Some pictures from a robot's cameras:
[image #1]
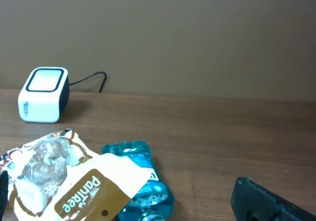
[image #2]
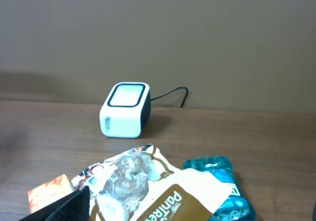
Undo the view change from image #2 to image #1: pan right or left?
Left.
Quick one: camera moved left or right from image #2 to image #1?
Right.
